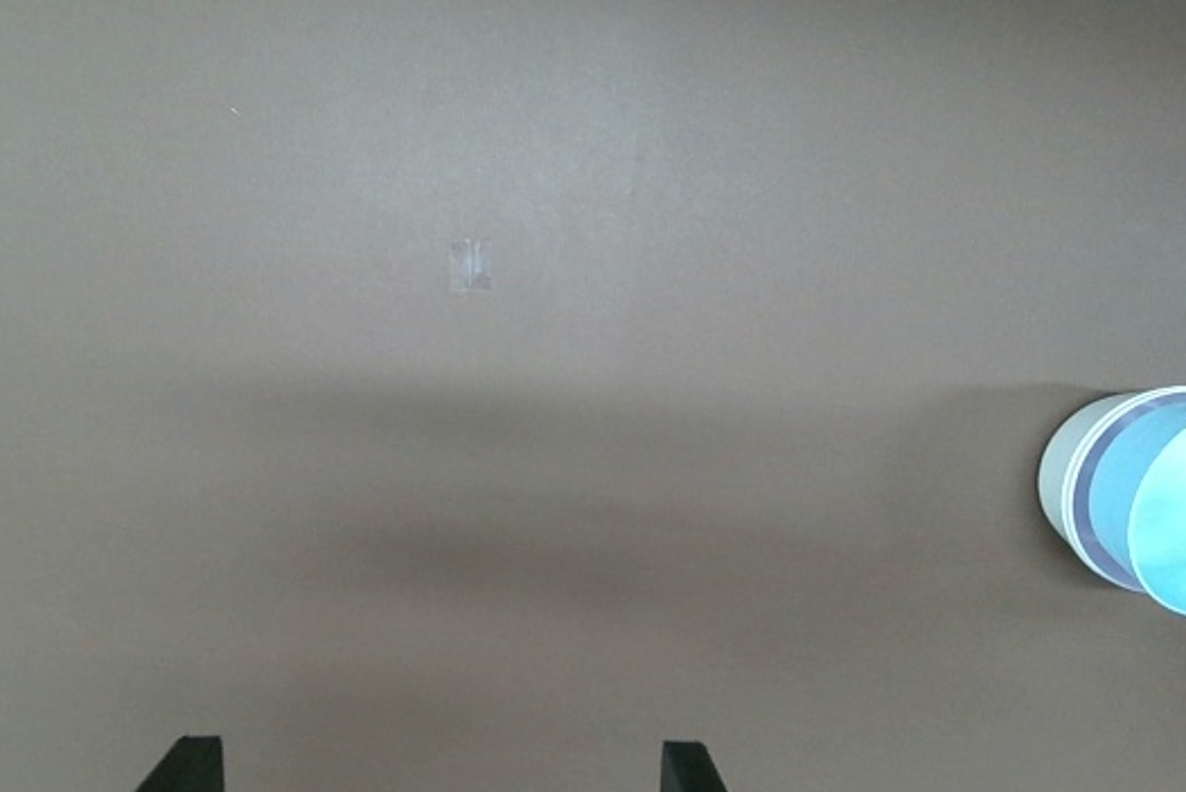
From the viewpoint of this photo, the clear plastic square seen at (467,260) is 20.2in away.
